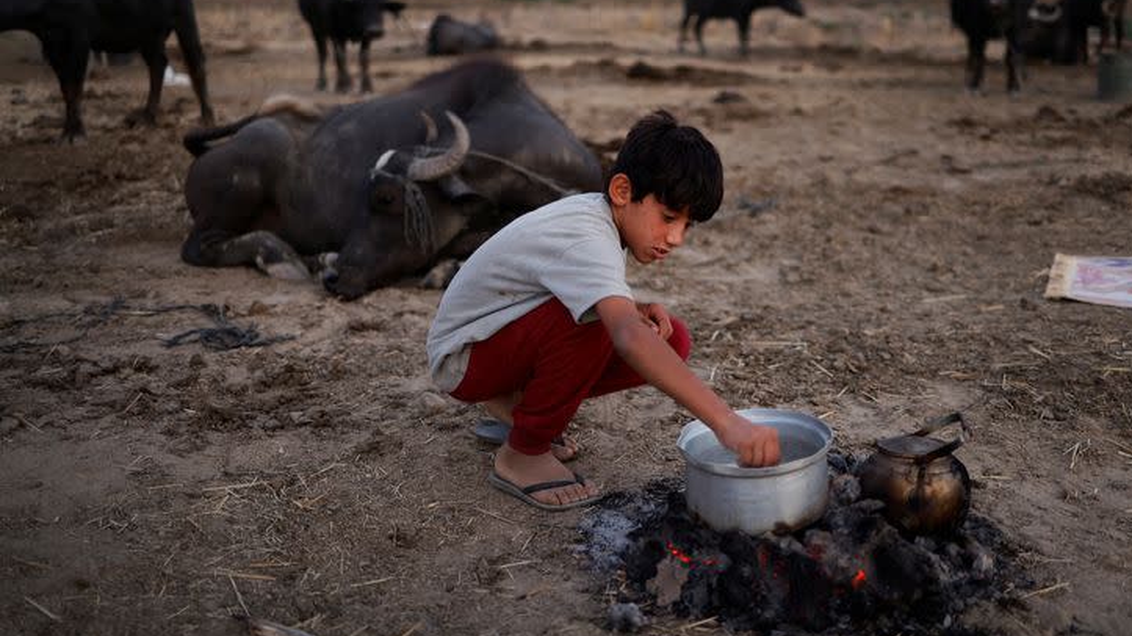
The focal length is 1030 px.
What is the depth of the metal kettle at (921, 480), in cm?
270.7
